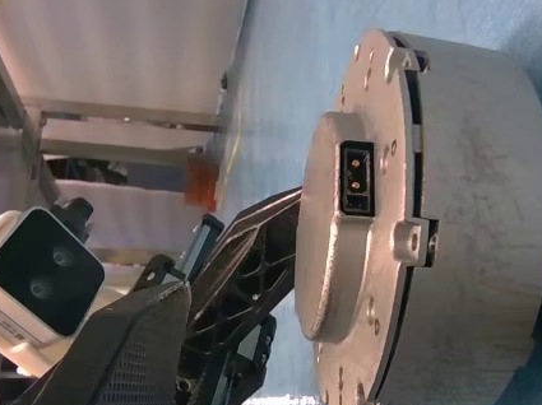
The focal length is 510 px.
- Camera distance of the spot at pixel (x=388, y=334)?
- Roughly 3.2 in from the viewpoint.
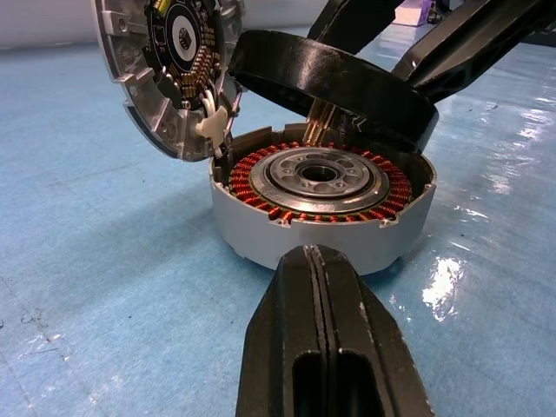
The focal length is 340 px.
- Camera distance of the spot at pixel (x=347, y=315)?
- Roughly 2.6 in from the viewpoint.
